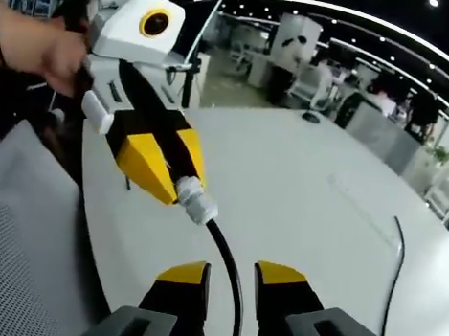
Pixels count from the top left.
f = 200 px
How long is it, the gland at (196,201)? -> I'd say 30 mm.
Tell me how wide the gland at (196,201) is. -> roughly 16 mm
